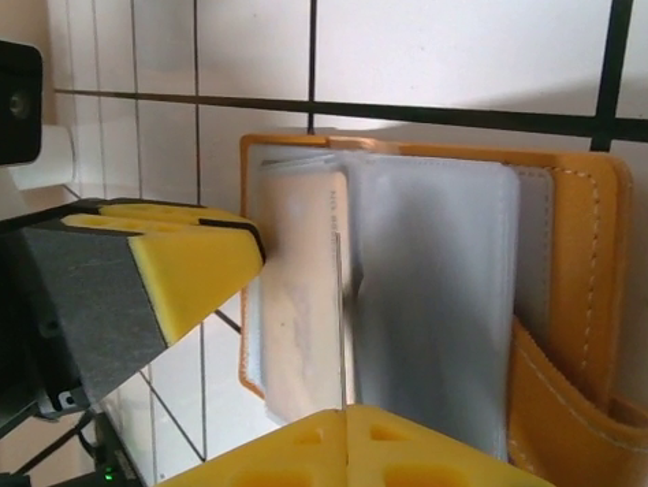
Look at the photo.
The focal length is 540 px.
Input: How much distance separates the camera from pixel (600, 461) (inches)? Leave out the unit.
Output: 3.6
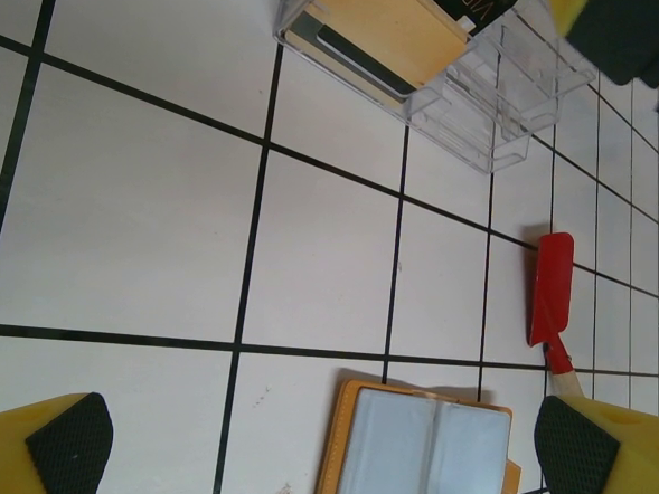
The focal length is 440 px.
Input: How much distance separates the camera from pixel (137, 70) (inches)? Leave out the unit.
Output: 7.2
